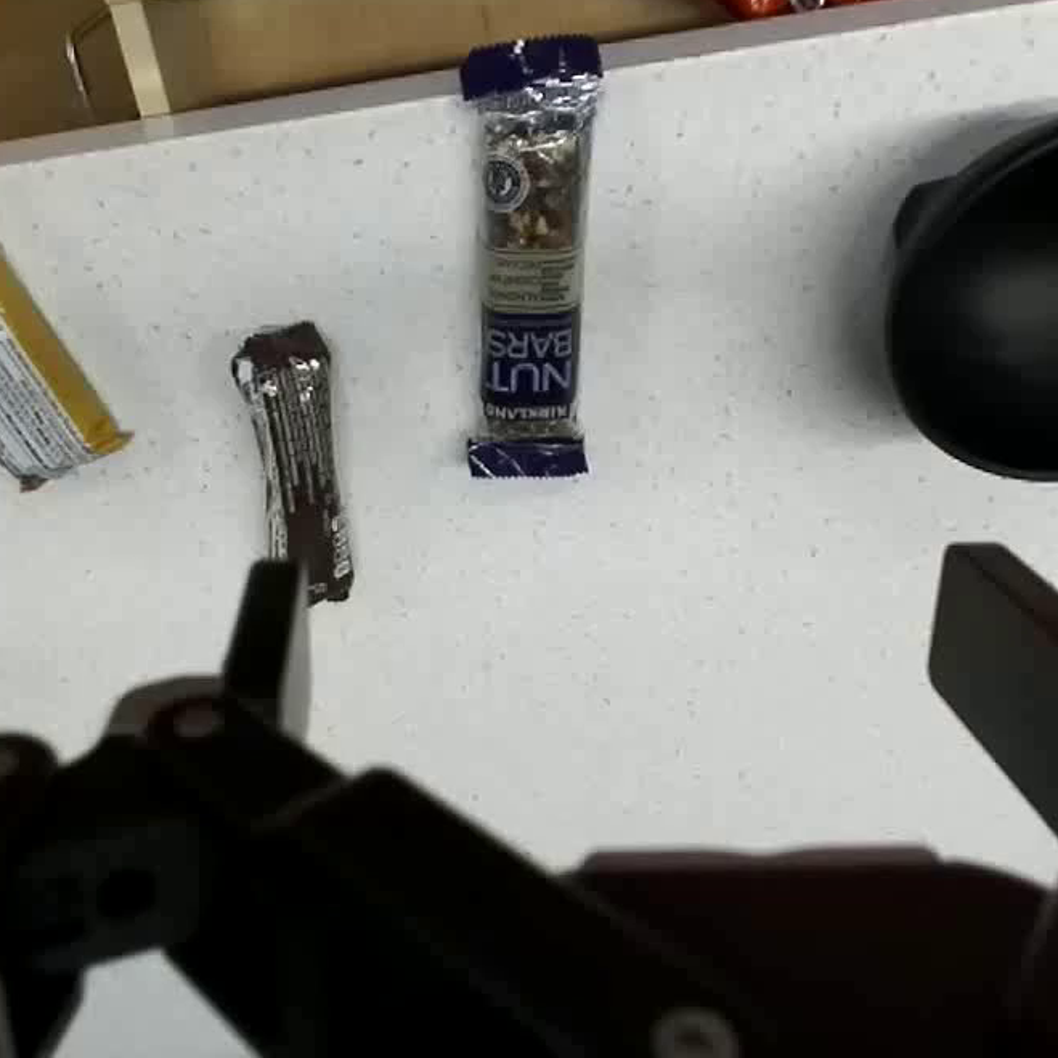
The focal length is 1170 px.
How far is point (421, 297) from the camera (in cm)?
43.4
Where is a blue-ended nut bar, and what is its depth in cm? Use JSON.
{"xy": [532, 256], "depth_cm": 40.3}
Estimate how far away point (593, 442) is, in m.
0.462
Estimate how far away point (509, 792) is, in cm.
56.8
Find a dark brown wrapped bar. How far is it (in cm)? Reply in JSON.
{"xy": [299, 456], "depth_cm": 43.9}
